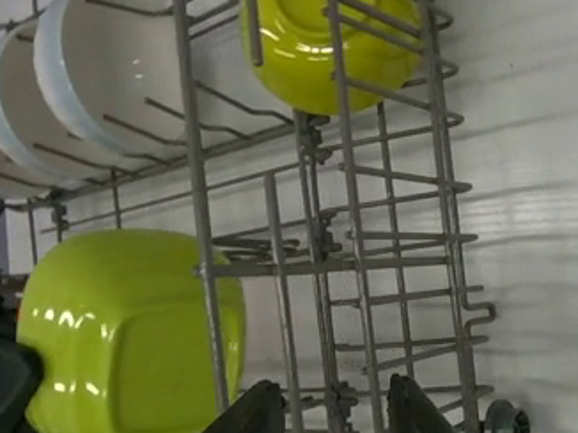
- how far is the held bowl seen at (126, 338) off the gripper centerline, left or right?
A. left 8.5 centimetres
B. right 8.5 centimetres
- A
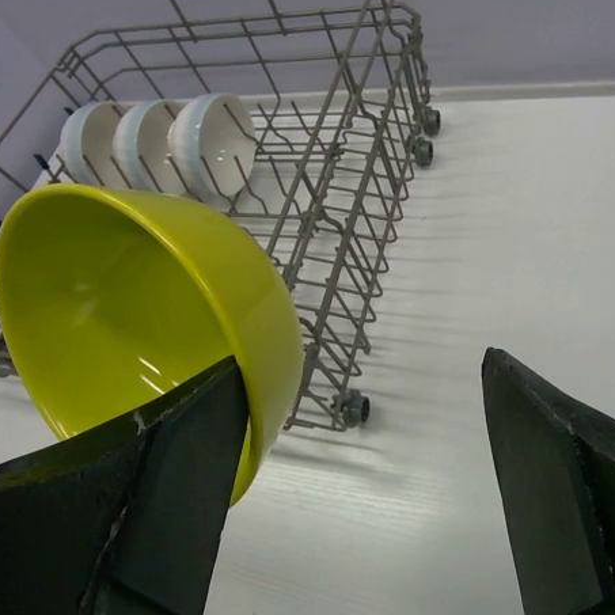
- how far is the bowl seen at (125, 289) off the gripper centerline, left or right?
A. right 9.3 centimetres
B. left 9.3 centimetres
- B
